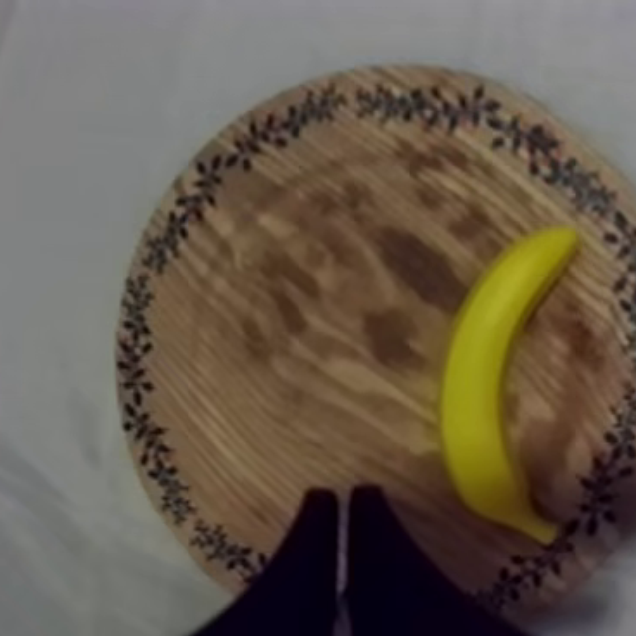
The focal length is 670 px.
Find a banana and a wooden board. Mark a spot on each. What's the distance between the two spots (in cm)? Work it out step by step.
Banana: pixel (472, 387), depth ≈ 30.1 cm
Wooden board: pixel (263, 294), depth ≈ 37.8 cm
Gap across the image ≈ 11.2 cm
Depth gap = 37.8 - 30.1 = 7.7 cm
Distance = √(gap across the image² + depth gap²) = √(11.2² + 7.7²) = 13.6 cm
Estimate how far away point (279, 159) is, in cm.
37.2
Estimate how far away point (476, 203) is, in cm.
33.6
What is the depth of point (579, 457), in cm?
31.1
